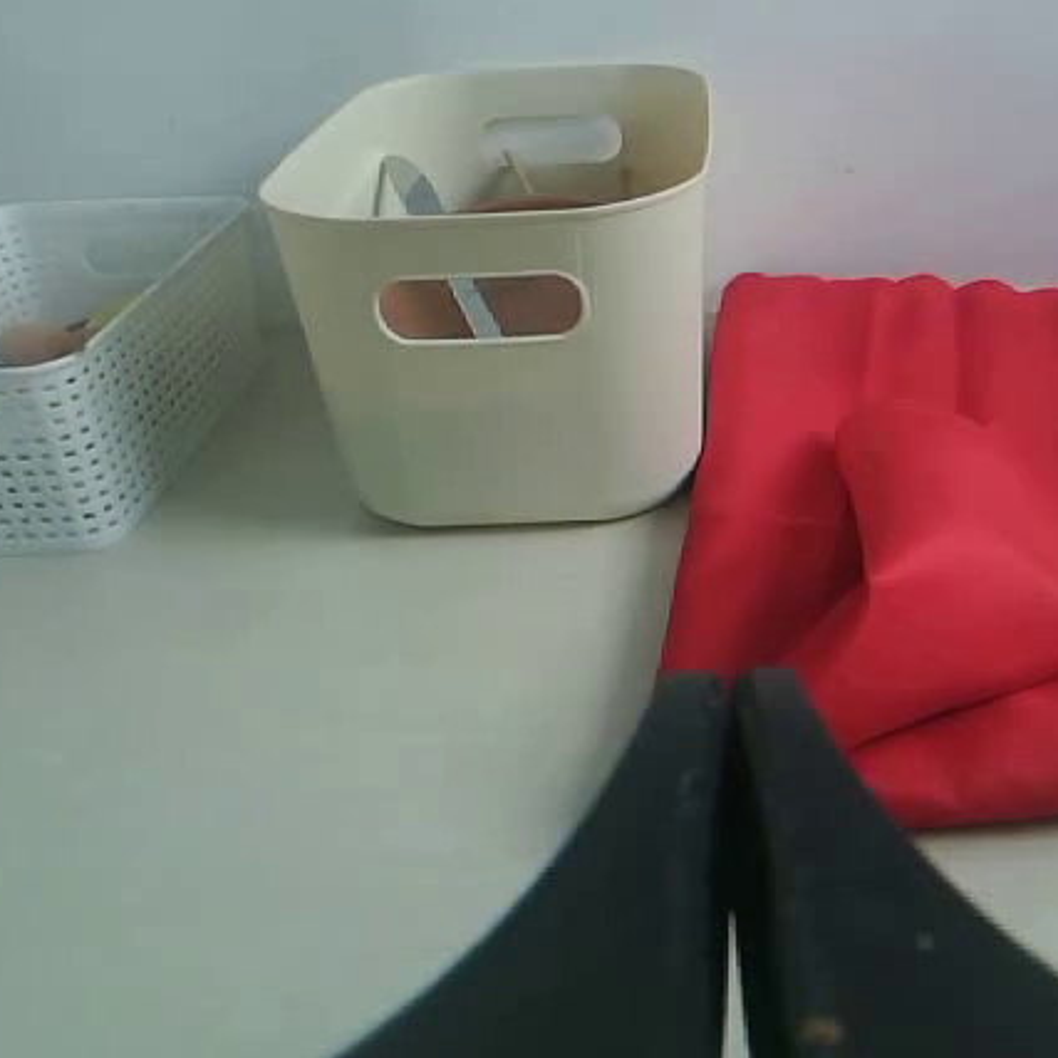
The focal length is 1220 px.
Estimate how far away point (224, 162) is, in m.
0.683
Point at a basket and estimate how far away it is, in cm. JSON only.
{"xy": [509, 427], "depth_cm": 48.9}
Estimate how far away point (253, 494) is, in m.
0.557
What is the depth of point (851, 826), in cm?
8.7
